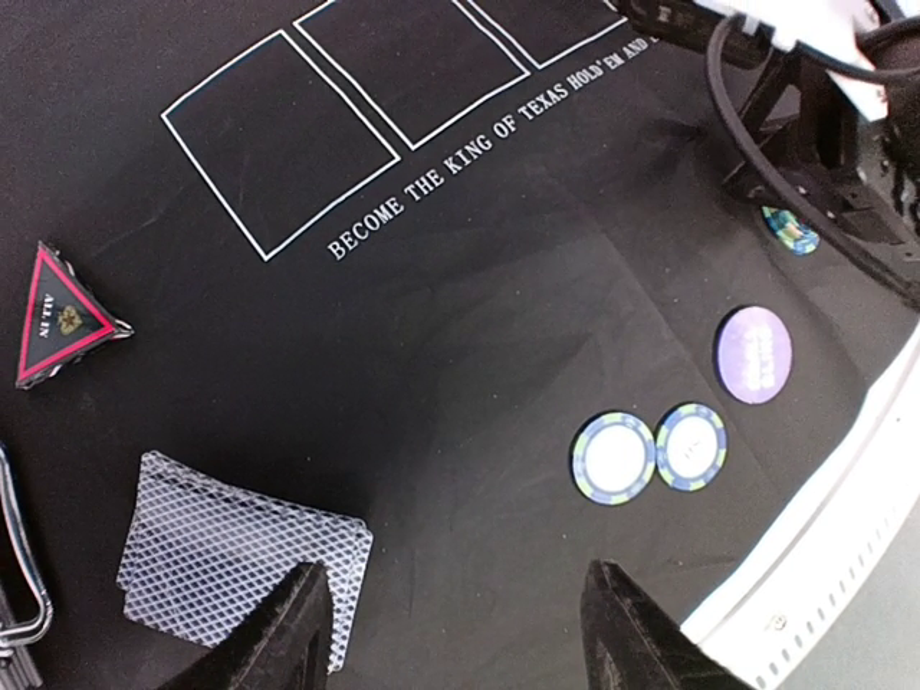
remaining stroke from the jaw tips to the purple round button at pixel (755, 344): 12.5 cm
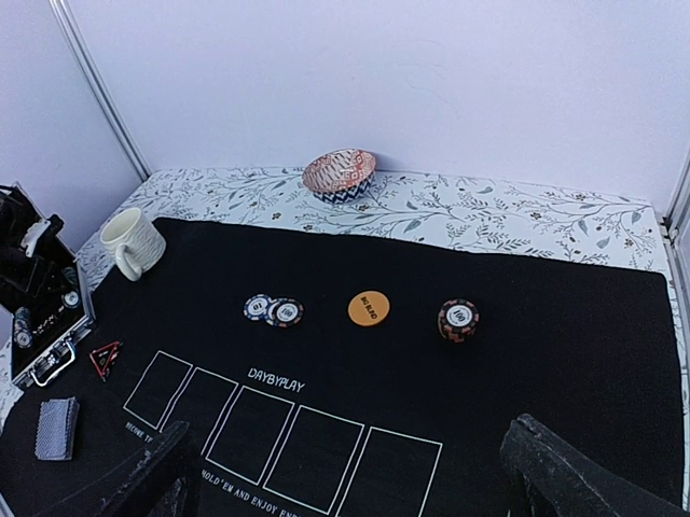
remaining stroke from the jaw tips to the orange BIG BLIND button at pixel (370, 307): 29.7 cm
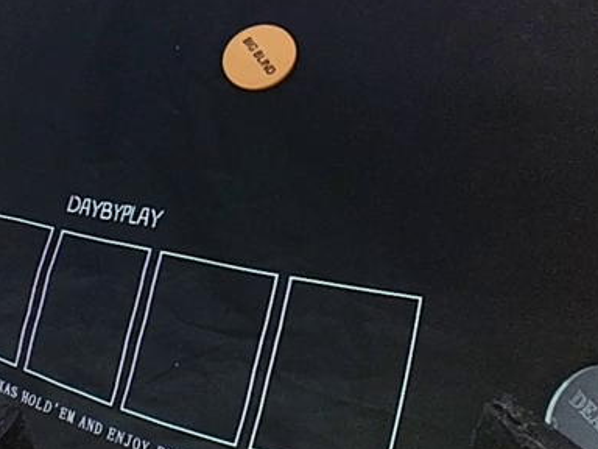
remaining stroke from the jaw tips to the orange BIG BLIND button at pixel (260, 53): 27.4 cm
